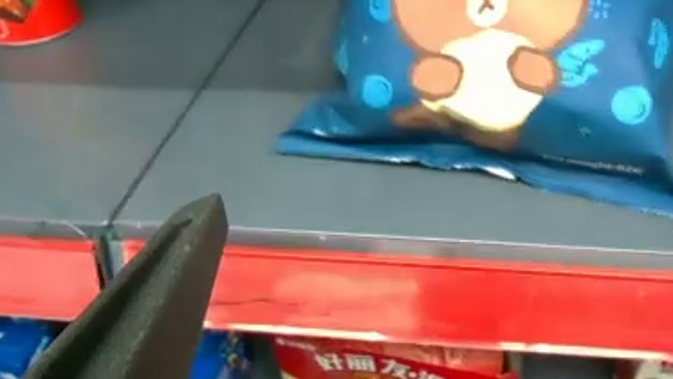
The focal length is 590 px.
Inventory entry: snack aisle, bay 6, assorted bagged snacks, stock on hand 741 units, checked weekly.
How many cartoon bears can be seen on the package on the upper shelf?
There is one cartoon bear on the package.

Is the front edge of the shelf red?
Yes, the strip along the front edge of the shelf is red.

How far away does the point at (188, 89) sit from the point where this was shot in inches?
15.5 in

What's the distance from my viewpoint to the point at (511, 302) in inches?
9.9 in

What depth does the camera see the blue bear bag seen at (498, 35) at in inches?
10.6 in

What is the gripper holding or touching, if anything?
The gripper does not appear to be holding or touching anything.

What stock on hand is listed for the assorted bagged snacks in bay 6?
The listed stock on hand is 741 units.

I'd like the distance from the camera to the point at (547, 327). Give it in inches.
9.8 in

